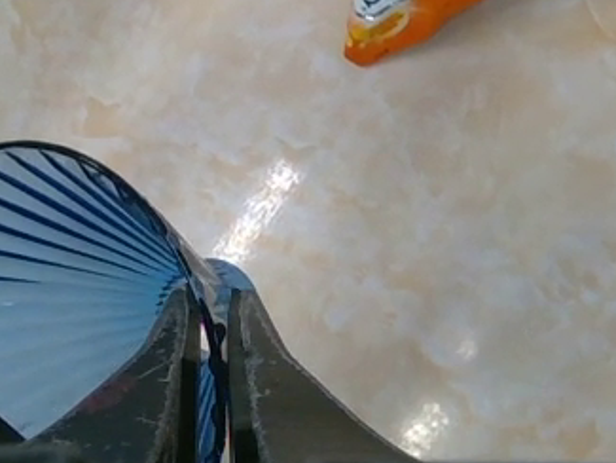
Prompt: How far would I have to move to get from point x=615, y=431 to point x=114, y=395 in a straight line (centimetres)? Tell me briefly.
Response: Measured in 3D, the distance from point x=615, y=431 to point x=114, y=395 is 32.7 cm.

Prompt: So how far away from us is point x=514, y=401 in this picture (centimetres)? Tell me briefly.
Response: Point x=514, y=401 lies at roughly 38.1 cm from the camera.

Prompt: Which is further off, point x=25, y=82 or point x=114, y=395? Tell me briefly.
Response: Of point x=25, y=82 and point x=114, y=395, the one with the larger depth is point x=25, y=82.

Prompt: Of point x=615, y=431 and point x=264, y=427, which one is farther from the camera? Tell me briefly.
Response: Between point x=264, y=427 and point x=615, y=431, the object deeper in the scene is point x=615, y=431.

